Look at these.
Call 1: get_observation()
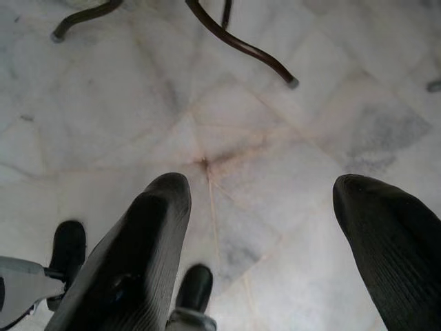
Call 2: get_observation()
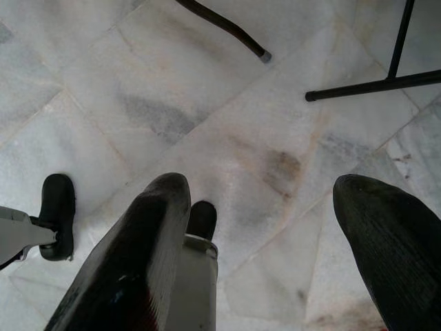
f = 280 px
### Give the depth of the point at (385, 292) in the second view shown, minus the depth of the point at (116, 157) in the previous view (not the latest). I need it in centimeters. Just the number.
-60.4

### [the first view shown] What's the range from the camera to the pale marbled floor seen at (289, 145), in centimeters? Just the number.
69.1

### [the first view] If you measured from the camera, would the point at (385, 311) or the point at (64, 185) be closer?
point at (385, 311)

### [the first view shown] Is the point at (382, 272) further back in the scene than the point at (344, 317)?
no

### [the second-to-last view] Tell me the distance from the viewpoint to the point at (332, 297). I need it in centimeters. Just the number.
63.2

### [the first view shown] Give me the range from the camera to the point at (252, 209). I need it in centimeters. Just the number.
66.3

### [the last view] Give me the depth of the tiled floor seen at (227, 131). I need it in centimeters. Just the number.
64.7

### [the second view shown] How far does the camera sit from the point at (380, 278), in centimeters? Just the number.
7.2

